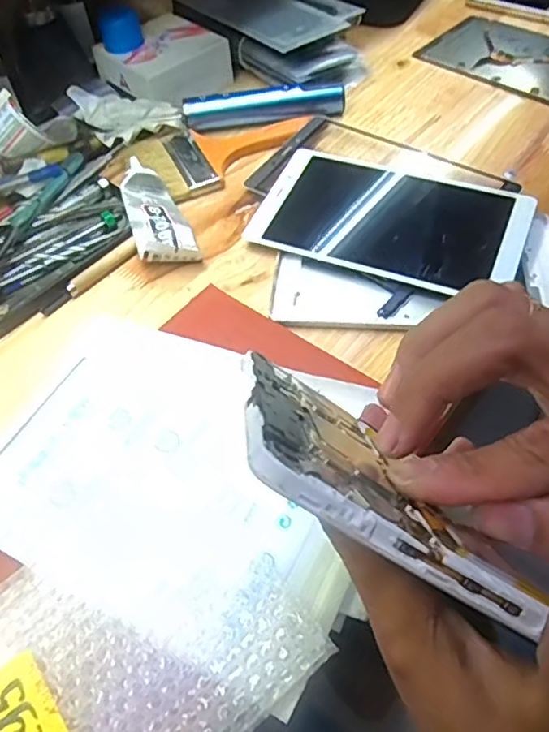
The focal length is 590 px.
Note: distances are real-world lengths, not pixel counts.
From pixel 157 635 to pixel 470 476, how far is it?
189 mm

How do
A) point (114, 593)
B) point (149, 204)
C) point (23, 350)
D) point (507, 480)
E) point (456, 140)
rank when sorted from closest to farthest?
point (507, 480)
point (114, 593)
point (23, 350)
point (149, 204)
point (456, 140)

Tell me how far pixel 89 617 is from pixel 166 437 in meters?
0.107

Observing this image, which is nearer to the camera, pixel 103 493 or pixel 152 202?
pixel 103 493

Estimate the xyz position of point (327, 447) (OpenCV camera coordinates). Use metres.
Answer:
(0.015, 0.023, 0.164)

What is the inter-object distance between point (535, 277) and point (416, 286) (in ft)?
0.291

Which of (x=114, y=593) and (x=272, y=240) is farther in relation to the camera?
(x=272, y=240)

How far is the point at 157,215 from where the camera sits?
473 millimetres

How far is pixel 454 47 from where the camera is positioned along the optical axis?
615mm

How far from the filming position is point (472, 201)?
469mm

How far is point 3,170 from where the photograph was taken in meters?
0.522

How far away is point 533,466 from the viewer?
168 millimetres

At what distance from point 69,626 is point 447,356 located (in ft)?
0.758

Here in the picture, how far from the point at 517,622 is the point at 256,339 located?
0.279 m

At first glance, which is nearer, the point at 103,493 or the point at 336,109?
the point at 103,493

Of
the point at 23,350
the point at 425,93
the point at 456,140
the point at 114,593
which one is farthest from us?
the point at 425,93

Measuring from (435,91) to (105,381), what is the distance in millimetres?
442

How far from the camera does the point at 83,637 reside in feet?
0.937

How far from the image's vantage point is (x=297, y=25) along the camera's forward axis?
554mm

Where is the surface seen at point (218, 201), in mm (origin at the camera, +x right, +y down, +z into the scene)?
(-49, -144, 512)

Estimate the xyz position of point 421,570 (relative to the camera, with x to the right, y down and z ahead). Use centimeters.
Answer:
(3.3, 4.7, 13.3)

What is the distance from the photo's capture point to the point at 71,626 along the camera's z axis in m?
0.289

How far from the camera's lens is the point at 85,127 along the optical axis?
0.559 metres
